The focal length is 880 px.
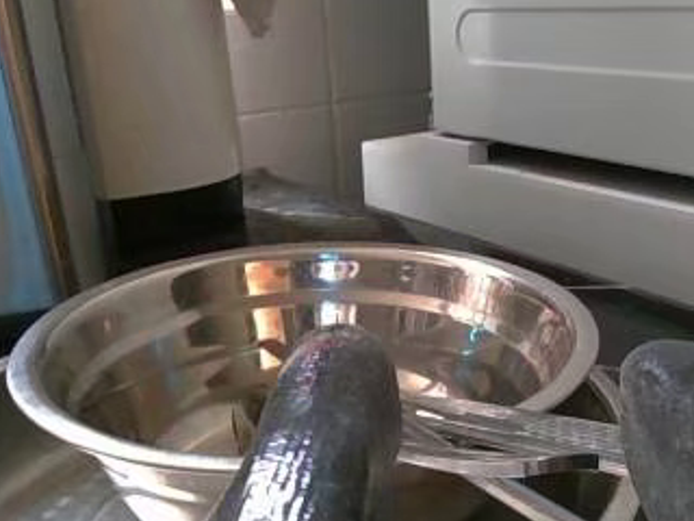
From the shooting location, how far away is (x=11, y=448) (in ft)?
0.854

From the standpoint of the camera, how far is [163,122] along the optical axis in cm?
52.2

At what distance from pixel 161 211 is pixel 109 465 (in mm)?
357

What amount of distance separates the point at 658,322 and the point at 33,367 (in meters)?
0.257

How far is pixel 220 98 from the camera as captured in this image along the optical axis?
551mm

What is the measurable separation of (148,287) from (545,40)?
0.321m

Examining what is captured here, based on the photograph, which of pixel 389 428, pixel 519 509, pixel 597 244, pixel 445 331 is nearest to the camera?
pixel 389 428

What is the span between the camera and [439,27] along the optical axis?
1.922ft

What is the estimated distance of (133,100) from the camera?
1.666 feet

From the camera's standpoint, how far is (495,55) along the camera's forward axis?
0.539 m

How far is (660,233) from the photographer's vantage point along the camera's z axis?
43.6 centimetres

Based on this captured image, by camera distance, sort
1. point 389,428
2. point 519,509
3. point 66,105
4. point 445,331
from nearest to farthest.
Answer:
point 389,428, point 519,509, point 445,331, point 66,105

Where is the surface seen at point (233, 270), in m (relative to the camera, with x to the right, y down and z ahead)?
(-0.034, 0.003, 0.270)

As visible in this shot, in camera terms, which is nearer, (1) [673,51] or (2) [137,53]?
(1) [673,51]

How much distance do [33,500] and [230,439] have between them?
0.057 metres

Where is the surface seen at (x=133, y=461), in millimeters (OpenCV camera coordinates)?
(-44, 41, 179)

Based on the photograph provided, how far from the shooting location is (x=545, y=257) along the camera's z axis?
1.701ft

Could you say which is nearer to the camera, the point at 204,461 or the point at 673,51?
the point at 204,461

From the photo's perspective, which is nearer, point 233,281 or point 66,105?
point 233,281

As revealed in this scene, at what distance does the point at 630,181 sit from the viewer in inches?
18.40

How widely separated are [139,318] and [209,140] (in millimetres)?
301

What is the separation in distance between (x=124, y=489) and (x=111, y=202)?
0.327 m

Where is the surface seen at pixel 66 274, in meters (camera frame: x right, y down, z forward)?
(-0.126, 0.007, 0.400)
